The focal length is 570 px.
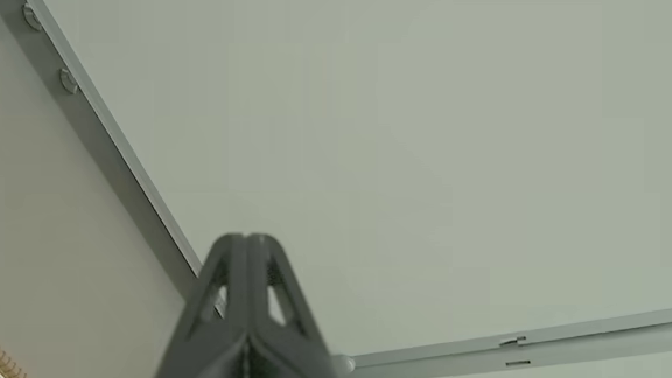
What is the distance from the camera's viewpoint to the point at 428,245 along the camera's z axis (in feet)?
2.62

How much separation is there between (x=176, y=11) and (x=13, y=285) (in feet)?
1.18

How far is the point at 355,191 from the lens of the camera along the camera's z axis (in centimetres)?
75.6

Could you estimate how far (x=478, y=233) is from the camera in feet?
2.56

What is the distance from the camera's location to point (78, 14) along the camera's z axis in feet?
2.10

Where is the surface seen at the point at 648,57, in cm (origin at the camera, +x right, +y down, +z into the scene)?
(31.1, -13.2, 64.0)

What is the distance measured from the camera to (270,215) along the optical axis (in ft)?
2.58

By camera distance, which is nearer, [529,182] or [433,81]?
[433,81]

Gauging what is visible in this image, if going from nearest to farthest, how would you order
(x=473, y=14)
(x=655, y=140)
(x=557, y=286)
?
(x=473, y=14), (x=655, y=140), (x=557, y=286)

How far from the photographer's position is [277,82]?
0.68 m

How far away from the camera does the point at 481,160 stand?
28.40 inches

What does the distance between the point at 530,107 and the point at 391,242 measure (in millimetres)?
242

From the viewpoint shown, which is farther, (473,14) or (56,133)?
(56,133)

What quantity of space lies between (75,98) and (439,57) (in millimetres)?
491

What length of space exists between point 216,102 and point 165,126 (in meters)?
0.08

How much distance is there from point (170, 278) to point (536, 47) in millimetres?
605

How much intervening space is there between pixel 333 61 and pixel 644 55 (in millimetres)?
312

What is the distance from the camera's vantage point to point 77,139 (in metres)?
0.75

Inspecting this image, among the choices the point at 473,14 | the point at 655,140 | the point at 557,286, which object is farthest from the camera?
the point at 557,286

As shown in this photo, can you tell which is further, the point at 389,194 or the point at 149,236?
the point at 149,236

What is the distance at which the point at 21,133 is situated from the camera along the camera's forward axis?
2.134 feet

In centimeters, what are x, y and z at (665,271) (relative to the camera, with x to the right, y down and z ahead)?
(41.5, 10.6, 79.6)

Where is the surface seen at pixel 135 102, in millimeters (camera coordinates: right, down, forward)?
(-251, -113, 700)
